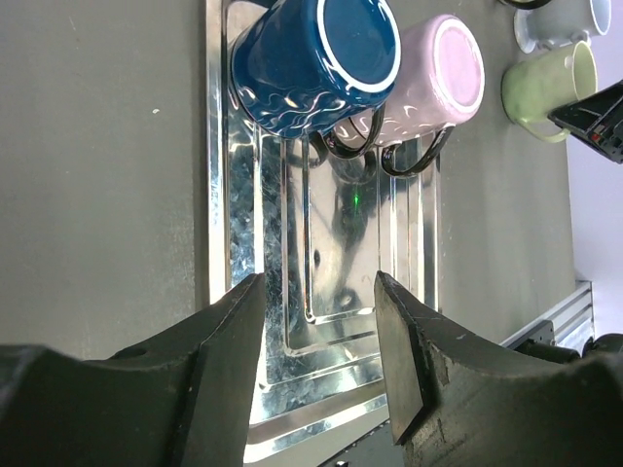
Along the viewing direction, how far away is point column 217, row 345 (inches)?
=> 3.3 in
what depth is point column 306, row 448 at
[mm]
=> 304 mm
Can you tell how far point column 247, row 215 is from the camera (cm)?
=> 27.1 cm
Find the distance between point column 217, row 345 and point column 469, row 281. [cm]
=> 42.9 cm
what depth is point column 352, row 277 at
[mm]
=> 337 mm
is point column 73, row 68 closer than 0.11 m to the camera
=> no
